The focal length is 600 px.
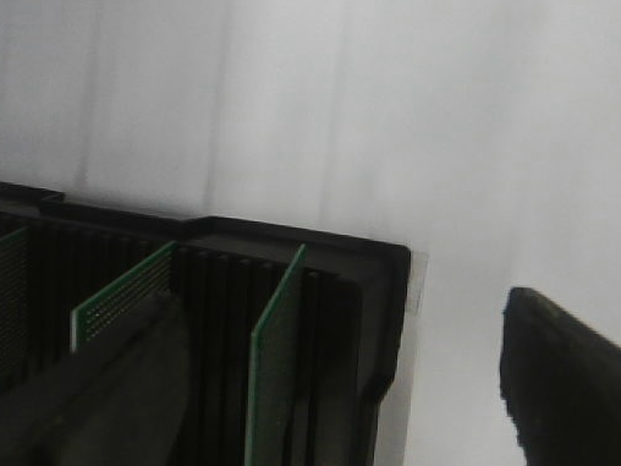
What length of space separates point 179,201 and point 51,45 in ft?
0.36

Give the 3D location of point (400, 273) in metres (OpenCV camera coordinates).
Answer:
(0.035, 0.016, 0.235)

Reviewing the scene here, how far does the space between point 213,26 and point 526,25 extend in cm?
13.5

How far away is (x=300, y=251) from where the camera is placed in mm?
223

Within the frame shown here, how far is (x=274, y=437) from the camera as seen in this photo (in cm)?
18.5

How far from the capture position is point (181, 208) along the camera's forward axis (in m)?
0.28

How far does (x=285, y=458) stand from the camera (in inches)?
9.12

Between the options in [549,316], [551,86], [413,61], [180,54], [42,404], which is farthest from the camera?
[180,54]

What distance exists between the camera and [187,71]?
10.76 inches

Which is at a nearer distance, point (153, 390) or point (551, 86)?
point (153, 390)

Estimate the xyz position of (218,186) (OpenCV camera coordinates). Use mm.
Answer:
(-41, -21, 270)

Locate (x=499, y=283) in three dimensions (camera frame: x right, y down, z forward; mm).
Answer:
(70, 19, 223)

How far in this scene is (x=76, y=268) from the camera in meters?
0.26

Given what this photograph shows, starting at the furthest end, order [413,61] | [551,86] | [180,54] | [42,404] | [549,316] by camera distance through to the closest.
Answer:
1. [180,54]
2. [413,61]
3. [551,86]
4. [549,316]
5. [42,404]

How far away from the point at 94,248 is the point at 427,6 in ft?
0.55

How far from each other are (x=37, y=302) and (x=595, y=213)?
0.23 meters

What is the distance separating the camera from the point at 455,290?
0.23 meters

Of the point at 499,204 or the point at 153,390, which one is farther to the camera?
the point at 499,204

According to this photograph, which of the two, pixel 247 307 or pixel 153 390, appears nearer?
pixel 153 390

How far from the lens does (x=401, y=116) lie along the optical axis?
0.23 metres

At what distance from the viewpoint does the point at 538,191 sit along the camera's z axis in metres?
0.21

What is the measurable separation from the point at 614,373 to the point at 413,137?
161 millimetres

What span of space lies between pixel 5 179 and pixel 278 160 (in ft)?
0.52
